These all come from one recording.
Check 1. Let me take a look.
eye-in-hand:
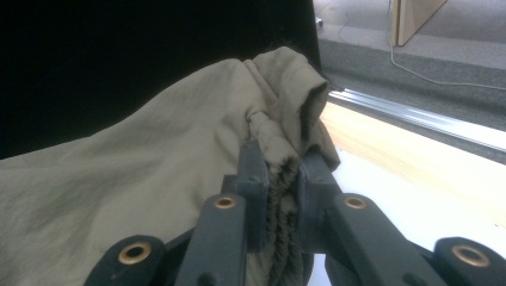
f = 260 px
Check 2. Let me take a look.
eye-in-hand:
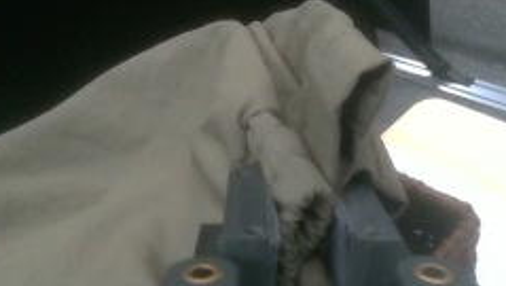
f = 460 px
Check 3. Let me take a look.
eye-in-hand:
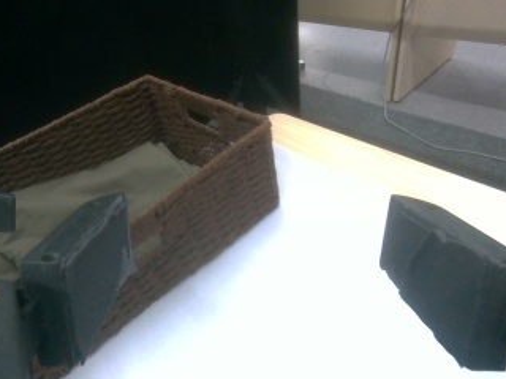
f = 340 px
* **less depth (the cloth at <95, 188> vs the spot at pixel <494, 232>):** the spot at pixel <494, 232>
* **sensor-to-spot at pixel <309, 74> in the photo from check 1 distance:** 9.9cm
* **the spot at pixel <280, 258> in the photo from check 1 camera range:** 8.7cm
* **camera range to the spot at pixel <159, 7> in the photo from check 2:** 111.8cm
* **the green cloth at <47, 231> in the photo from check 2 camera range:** 17.2cm
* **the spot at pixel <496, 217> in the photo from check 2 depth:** 36.5cm
